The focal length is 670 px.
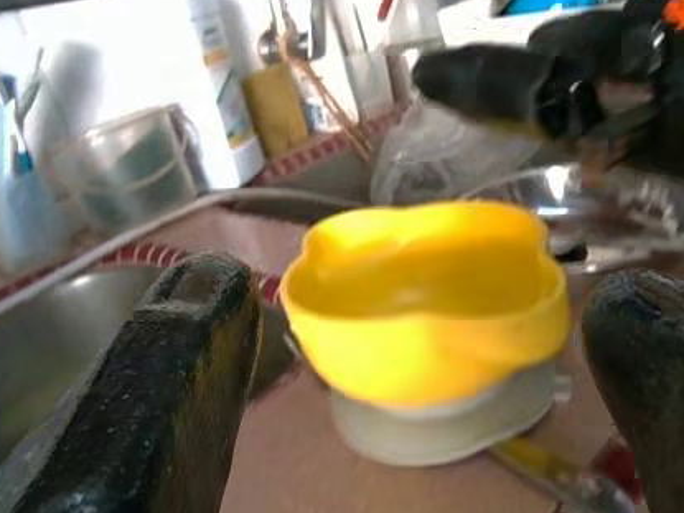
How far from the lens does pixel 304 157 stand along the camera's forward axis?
72.2 cm

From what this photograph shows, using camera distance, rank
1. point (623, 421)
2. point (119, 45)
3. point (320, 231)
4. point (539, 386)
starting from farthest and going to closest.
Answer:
point (119, 45)
point (320, 231)
point (539, 386)
point (623, 421)

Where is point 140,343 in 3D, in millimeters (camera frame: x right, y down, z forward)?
(-22, 9, 73)

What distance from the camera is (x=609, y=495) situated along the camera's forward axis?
0.688 ft

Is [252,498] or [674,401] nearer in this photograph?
[674,401]

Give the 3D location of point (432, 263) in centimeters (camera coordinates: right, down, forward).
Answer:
(4.2, 0.3, 30.5)

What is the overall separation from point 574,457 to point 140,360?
0.19 meters

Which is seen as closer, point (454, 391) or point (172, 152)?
point (454, 391)

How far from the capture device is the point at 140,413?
0.209 feet

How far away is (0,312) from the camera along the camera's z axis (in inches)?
20.44

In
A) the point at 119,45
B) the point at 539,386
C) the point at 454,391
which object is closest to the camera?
the point at 454,391

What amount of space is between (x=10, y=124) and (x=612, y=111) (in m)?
0.48

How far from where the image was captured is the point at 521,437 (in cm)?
24.0

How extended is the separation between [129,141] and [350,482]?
1.317 ft

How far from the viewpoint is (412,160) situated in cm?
69.4

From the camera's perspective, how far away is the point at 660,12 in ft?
0.56

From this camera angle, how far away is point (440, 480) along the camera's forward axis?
0.23 meters

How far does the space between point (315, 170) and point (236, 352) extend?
63.7 centimetres

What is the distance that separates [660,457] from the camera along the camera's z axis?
0.08 m

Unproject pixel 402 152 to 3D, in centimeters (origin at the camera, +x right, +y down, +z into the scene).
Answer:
(6.6, -11.3, 71.2)

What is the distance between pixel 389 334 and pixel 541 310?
52mm

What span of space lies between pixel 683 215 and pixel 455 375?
0.20 m

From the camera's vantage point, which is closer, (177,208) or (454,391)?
(454,391)
